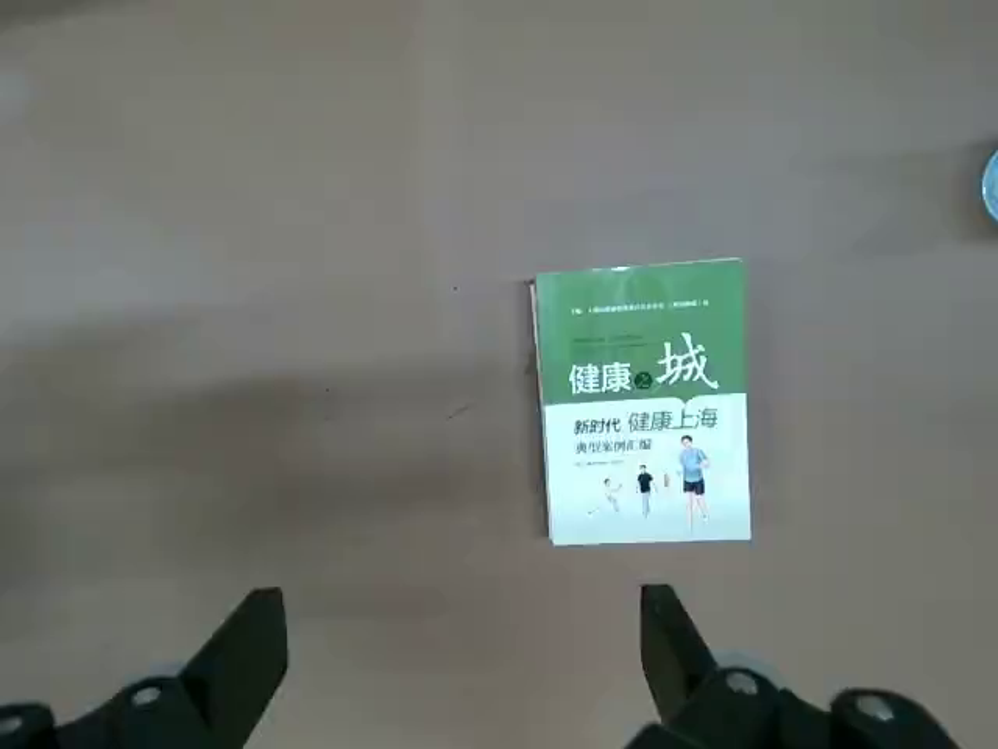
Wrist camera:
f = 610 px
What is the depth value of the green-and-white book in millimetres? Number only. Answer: 518
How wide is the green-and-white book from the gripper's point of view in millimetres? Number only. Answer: 175
